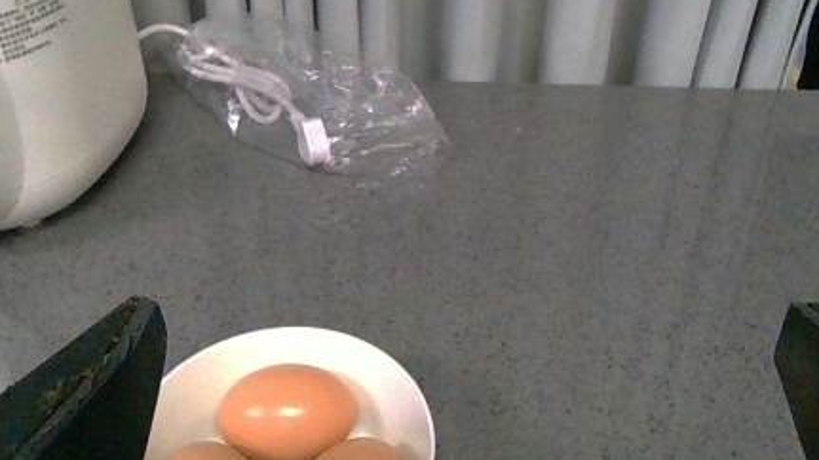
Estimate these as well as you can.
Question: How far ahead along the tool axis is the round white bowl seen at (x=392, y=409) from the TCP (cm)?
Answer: 14.6 cm

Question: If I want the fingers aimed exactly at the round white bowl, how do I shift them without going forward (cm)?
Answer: Left: 1.0 cm, then down: 18.4 cm

